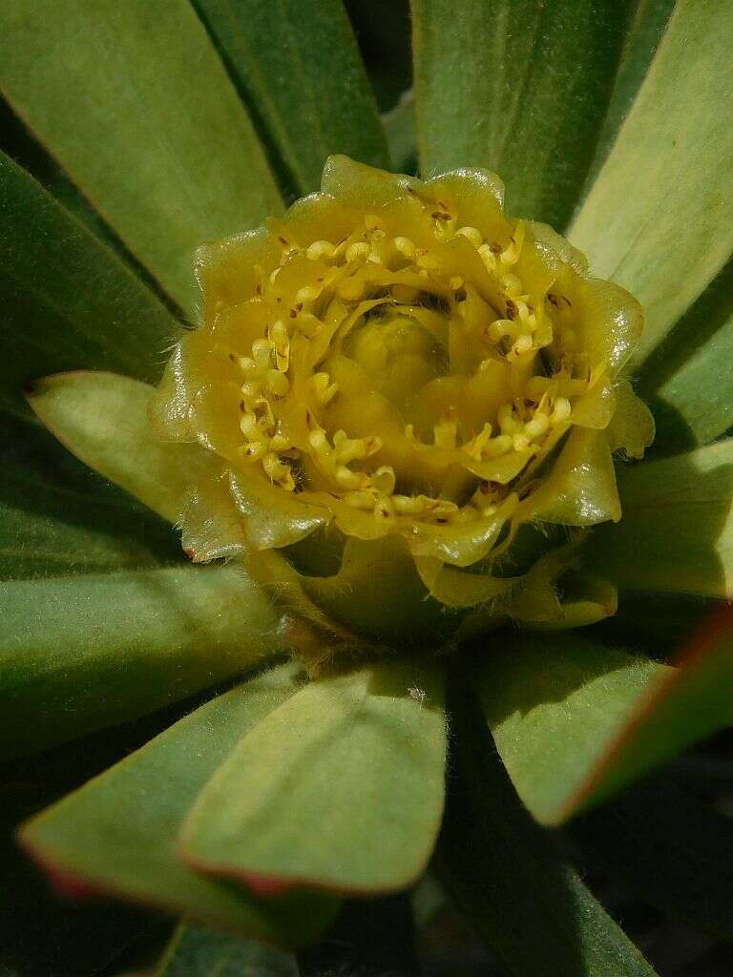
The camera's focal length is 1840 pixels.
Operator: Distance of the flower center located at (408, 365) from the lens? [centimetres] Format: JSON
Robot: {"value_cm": 7.4}
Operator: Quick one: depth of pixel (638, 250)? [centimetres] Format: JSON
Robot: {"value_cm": 8.1}
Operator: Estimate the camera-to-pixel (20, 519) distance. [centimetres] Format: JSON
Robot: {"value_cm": 8.1}
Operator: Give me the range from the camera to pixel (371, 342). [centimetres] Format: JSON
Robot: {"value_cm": 7.5}
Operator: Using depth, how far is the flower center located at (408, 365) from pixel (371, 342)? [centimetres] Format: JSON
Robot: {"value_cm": 0.2}
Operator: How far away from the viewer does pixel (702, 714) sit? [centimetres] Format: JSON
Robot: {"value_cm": 5.7}
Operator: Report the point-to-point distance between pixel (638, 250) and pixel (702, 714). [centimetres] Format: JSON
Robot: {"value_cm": 3.0}
